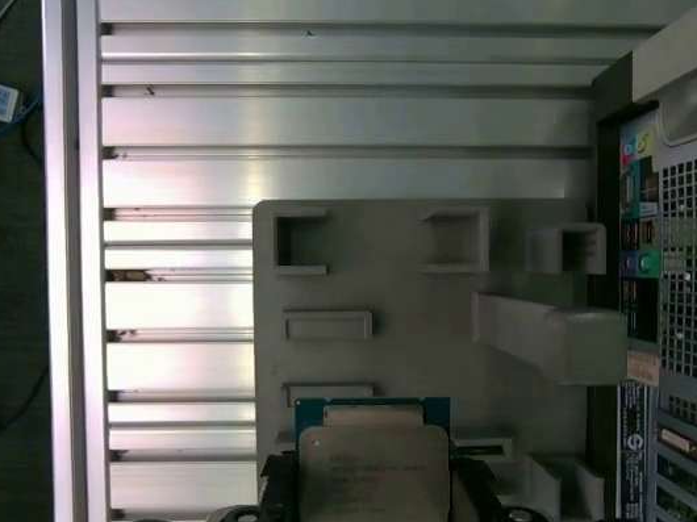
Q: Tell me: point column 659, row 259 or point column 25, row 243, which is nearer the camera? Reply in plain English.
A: Point column 659, row 259, by the look of it.
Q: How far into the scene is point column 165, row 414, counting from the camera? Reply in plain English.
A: About 13.3 in from the camera.
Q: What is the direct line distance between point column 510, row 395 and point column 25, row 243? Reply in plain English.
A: ~45.0 in
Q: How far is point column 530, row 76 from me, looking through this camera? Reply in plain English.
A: 13.6 in, roughly.
